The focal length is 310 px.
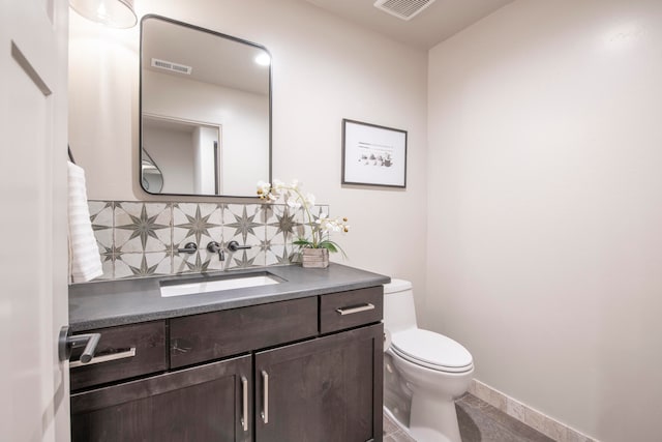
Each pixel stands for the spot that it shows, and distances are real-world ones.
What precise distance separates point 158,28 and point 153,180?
2.33 ft

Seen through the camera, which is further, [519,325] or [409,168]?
[409,168]

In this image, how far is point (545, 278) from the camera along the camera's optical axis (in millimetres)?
1708

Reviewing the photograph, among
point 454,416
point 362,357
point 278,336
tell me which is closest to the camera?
point 278,336

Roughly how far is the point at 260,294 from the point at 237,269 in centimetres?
56

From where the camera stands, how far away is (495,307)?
6.35 ft

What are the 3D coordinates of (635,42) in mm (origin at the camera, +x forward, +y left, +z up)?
(1389, -1372, 801)

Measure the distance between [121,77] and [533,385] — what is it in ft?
8.66

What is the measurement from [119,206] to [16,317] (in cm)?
108

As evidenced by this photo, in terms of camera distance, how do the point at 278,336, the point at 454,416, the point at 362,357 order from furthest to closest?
the point at 454,416
the point at 362,357
the point at 278,336

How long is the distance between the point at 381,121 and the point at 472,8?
2.77 feet

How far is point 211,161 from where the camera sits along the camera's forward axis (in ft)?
5.11

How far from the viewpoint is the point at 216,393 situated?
3.38 feet

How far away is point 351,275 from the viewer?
1451mm

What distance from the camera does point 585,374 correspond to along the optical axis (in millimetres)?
1551

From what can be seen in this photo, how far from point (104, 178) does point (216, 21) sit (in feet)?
3.13

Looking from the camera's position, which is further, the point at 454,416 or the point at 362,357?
the point at 454,416

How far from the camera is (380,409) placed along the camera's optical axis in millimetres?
1407

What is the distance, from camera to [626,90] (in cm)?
142

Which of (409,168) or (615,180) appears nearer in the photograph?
(615,180)

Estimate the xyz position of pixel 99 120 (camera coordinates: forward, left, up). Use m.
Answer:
(1.33, 1.00, 0.43)

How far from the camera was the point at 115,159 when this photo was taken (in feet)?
4.49

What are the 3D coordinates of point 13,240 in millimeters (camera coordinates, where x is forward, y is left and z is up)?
(423, 435, -27)
